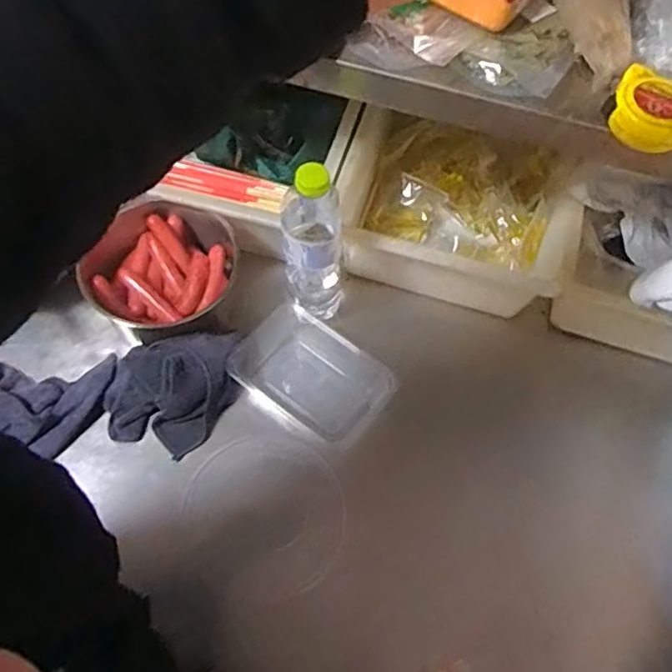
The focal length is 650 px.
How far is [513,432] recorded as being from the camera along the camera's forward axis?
2.756 feet

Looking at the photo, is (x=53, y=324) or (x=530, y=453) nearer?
(x=53, y=324)

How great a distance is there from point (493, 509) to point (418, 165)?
0.47 m

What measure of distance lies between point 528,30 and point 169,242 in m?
0.44

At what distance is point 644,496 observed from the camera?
728 millimetres

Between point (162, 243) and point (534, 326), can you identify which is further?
point (534, 326)

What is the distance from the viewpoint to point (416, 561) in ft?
2.67

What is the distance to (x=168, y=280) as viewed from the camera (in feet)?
2.49

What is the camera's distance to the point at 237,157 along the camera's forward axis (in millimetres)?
815

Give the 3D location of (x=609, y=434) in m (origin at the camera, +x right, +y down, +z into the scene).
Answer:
(0.329, 0.119, 0.779)

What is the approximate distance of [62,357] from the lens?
0.69m

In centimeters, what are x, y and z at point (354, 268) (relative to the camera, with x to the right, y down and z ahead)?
(2.3, -8.5, 80.5)

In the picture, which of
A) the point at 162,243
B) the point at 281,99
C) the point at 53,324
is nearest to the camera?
the point at 53,324

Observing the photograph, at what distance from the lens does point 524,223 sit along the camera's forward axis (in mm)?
832

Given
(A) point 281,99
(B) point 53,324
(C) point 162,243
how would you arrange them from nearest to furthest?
(B) point 53,324, (C) point 162,243, (A) point 281,99

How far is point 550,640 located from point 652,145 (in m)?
0.51

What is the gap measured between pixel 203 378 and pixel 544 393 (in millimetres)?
432

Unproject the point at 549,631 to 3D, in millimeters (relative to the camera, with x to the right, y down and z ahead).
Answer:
(230, 319, 699)

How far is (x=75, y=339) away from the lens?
0.70 m

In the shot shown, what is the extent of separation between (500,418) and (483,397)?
0.117 feet

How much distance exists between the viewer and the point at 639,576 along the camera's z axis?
2.243 ft

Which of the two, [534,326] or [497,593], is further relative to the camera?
[534,326]

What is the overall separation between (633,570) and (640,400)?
0.20 metres
